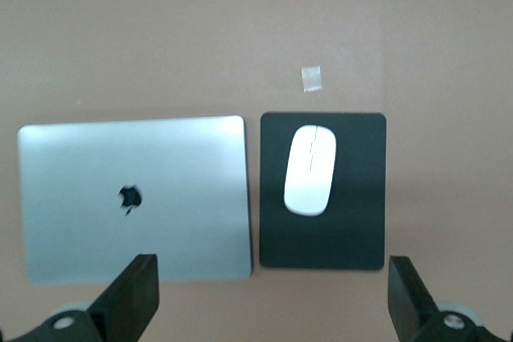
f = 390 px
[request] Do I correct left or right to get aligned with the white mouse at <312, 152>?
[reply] Right, I think.
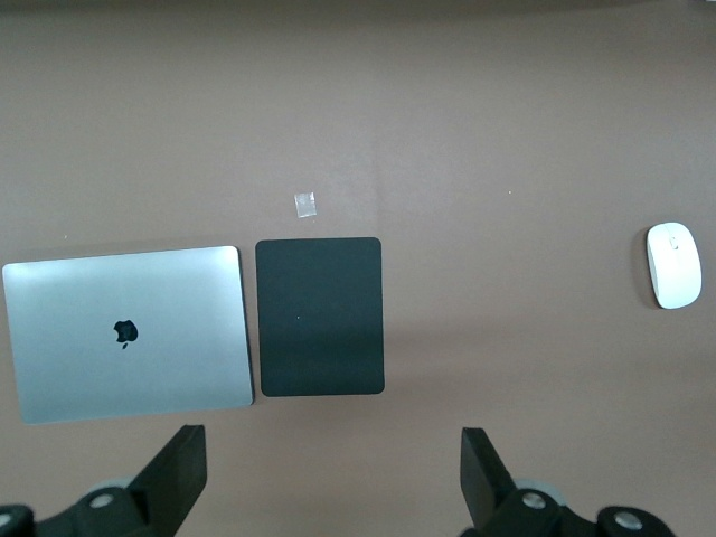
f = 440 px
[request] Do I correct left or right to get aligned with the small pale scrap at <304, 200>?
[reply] Left, I think.
